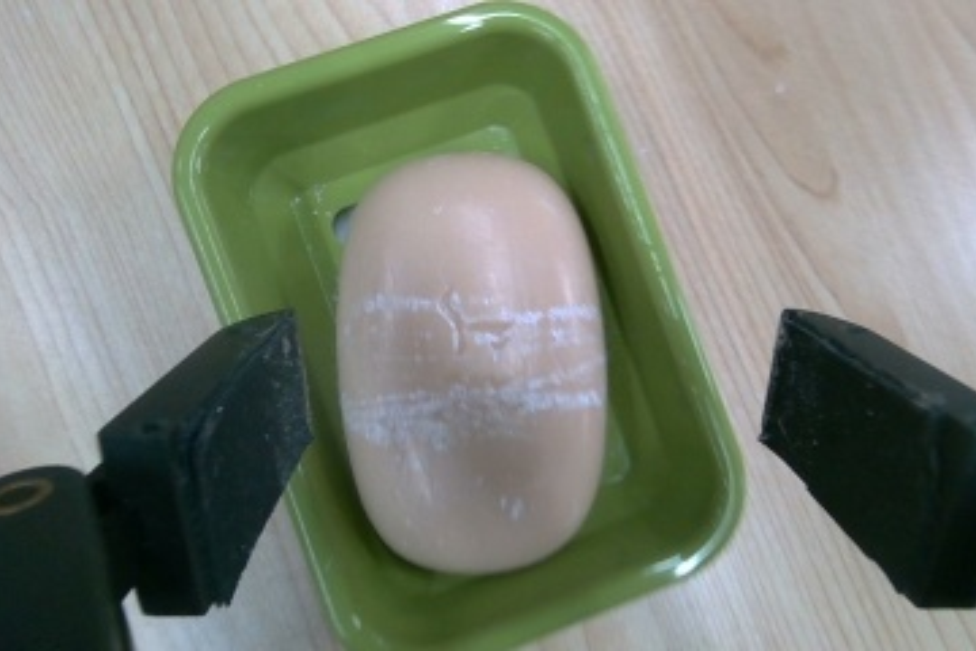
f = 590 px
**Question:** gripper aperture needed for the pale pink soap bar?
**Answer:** around 5.4 cm

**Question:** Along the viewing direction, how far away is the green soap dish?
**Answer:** around 12.4 cm

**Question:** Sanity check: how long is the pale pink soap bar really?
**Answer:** around 8.5 cm

